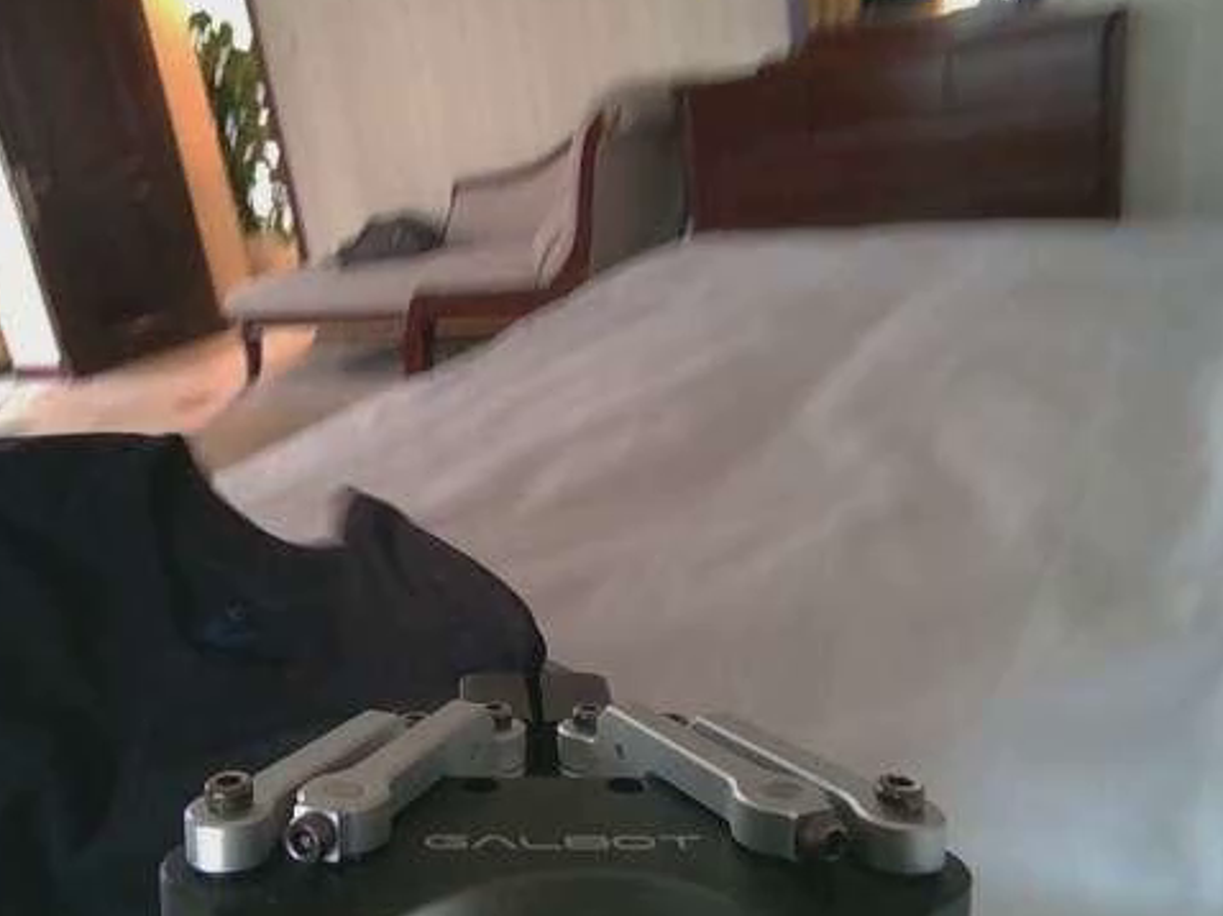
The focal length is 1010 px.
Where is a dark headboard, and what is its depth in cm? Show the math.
Position in the image: (970, 113)
Endpoints: (688, 127), (1120, 113)
Size in pixels = √((1120 − 688)² + (127 − 113)²) = 432 px
Actual size ≈ 109.5 cm
Distance = focal length × actual size ÷ size in pixels = 1010 × 109.5 ÷ 432 = 256.0 cm
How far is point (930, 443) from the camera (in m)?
0.676
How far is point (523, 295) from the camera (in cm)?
183.4
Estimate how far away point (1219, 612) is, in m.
0.442
